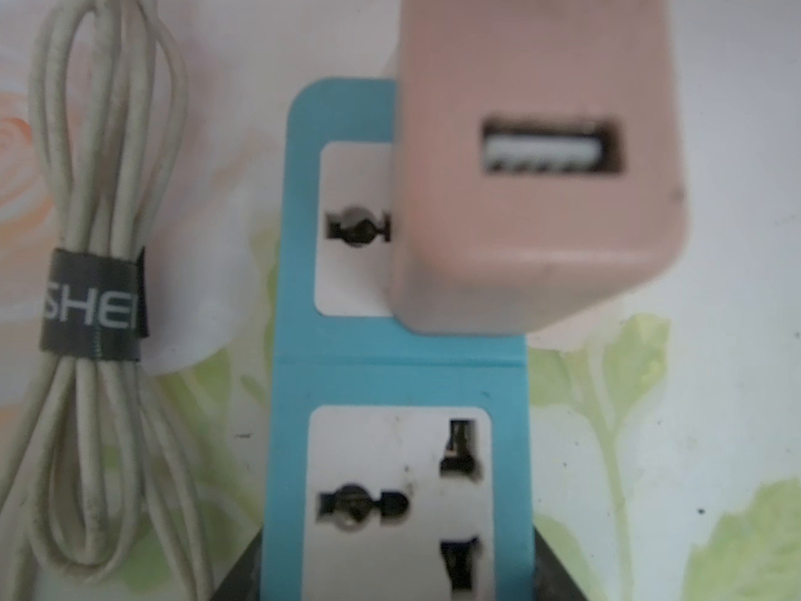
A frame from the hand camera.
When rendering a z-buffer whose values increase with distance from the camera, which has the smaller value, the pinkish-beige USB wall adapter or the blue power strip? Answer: The pinkish-beige USB wall adapter
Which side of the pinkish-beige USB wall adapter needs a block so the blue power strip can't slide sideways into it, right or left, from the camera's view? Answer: Left
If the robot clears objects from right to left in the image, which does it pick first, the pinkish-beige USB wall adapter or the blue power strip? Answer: The pinkish-beige USB wall adapter
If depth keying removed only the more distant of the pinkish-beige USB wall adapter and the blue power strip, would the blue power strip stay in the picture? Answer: No
